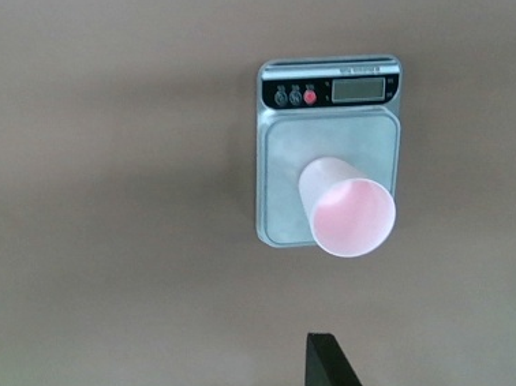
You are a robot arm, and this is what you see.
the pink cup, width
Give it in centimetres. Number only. 9.6
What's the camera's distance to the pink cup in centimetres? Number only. 45.9
